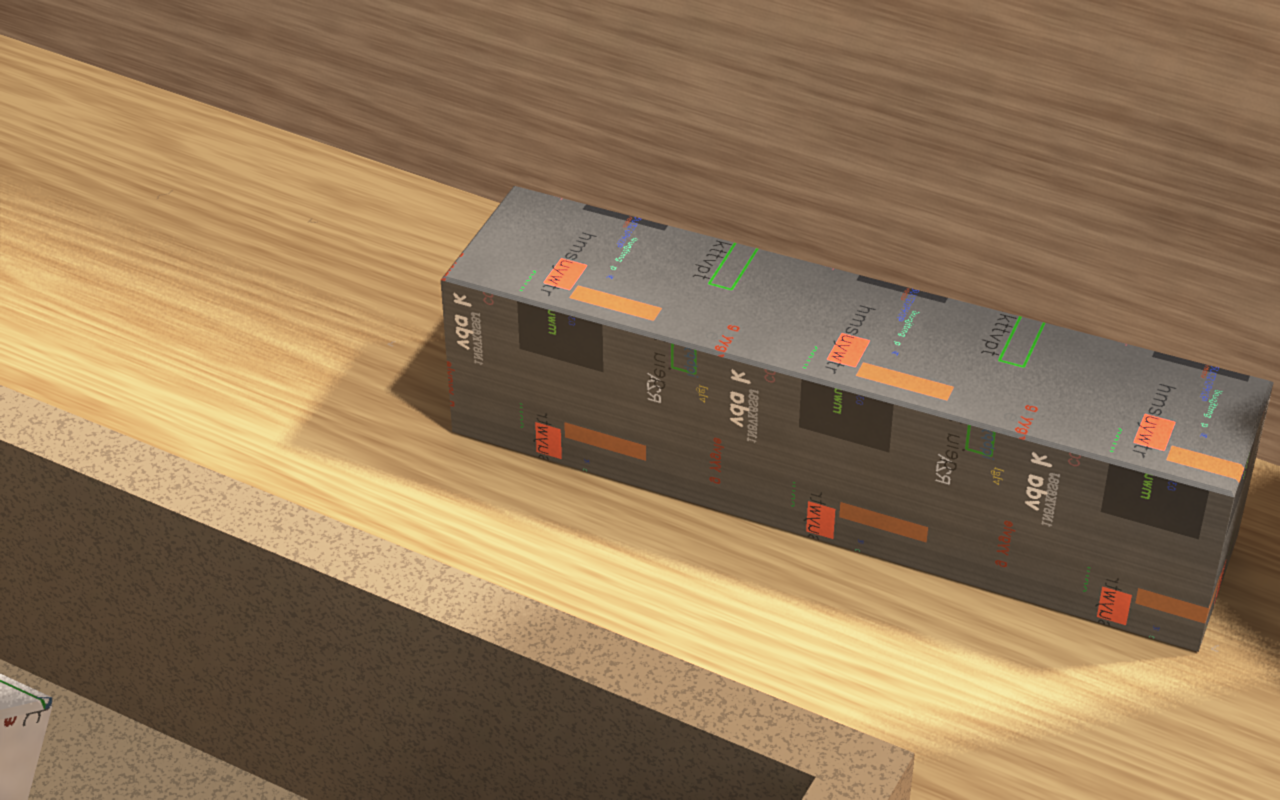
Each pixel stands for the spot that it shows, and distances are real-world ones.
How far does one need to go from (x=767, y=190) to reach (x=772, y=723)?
0.342 m

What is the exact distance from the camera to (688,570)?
1.736ft

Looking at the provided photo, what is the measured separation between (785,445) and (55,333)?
195mm

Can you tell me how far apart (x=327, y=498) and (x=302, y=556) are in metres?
0.119

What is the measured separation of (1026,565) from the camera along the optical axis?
1.685ft

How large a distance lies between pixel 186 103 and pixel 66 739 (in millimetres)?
236

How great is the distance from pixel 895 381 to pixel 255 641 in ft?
0.485

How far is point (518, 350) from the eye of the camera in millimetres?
536

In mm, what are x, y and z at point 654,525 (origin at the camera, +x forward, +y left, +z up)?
(540, -3, -29)

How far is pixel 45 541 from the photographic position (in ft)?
1.532

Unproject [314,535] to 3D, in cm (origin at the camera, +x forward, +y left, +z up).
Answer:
(43.2, 6.0, -2.5)

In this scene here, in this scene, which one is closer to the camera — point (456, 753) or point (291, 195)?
point (456, 753)

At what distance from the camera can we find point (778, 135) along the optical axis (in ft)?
2.306

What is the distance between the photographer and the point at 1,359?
584 mm

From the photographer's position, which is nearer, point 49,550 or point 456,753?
point 456,753

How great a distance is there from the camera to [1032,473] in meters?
0.496

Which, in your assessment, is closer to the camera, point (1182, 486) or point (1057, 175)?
point (1182, 486)

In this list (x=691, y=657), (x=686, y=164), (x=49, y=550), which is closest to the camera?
(x=49, y=550)

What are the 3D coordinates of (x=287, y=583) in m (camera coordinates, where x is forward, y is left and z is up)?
(0.433, 0.065, -0.034)

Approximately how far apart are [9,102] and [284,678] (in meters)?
0.278

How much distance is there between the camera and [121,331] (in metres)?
0.592

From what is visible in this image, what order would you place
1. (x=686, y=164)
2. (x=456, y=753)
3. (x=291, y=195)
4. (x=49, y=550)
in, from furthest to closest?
(x=686, y=164) → (x=291, y=195) → (x=49, y=550) → (x=456, y=753)

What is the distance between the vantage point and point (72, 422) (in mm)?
456
